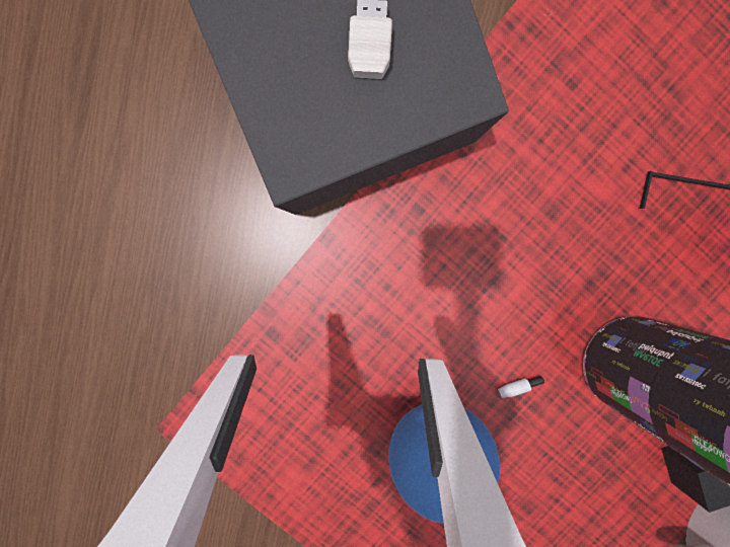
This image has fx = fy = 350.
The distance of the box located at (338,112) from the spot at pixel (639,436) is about 30 centimeters.
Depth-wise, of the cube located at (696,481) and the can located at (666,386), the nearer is the can.
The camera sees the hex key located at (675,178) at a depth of 24 centimeters.
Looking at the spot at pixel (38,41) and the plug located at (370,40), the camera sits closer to the plug located at (370,40).
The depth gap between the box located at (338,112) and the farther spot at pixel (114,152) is 6 centimeters.
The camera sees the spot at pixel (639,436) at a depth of 25 centimeters.
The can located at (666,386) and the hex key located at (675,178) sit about 14 centimeters from each other.
